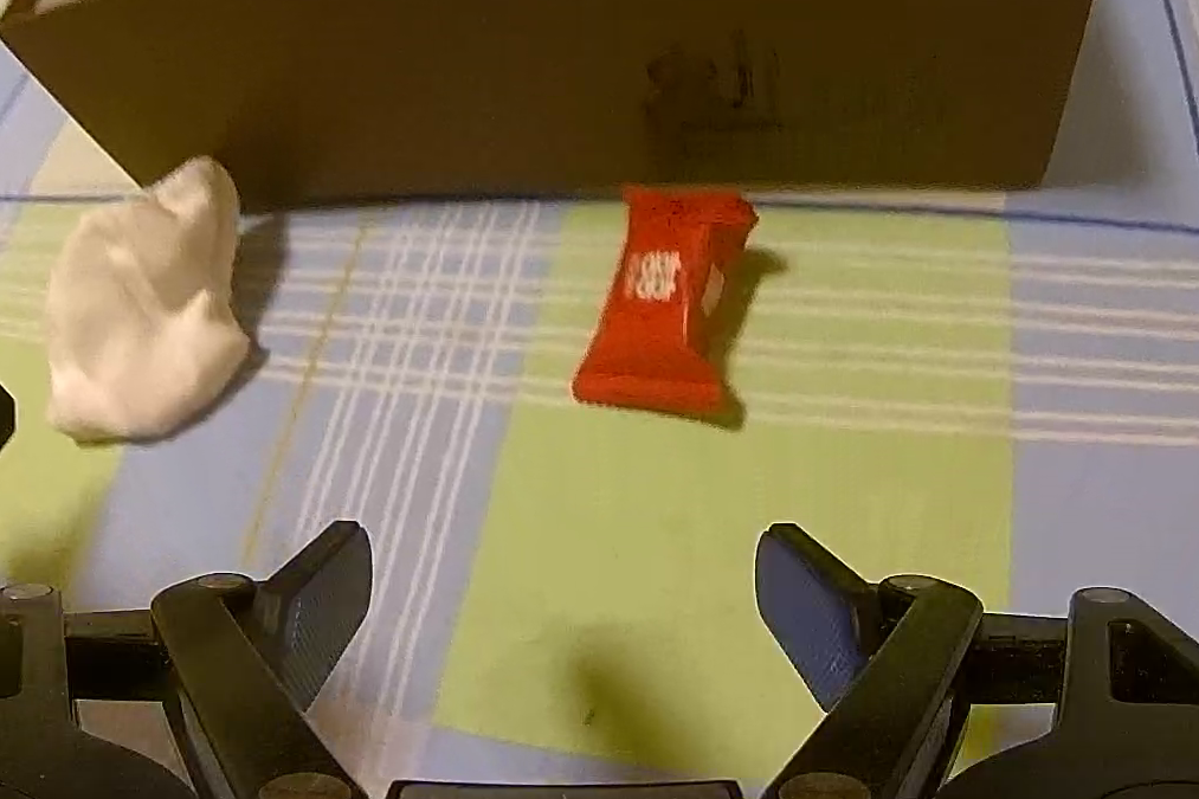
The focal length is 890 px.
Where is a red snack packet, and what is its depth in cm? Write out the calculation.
Position in the image: (648, 360)
Edges: (645, 409), (684, 193)
Size in pixels = √((684 − 645)² + (409 − 193)²) = 219 px
Physical size ≈ 6.4 cm
Depth = focal length × physical size / size in pixels = 890 × 6.4 / 219 = 26.0 cm
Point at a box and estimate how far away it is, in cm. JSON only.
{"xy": [825, 30], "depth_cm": 21.3}
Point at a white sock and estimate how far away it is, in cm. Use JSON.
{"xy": [148, 345], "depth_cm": 28.7}
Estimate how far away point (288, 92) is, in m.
0.27
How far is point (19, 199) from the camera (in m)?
0.39
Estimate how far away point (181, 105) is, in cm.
27.9
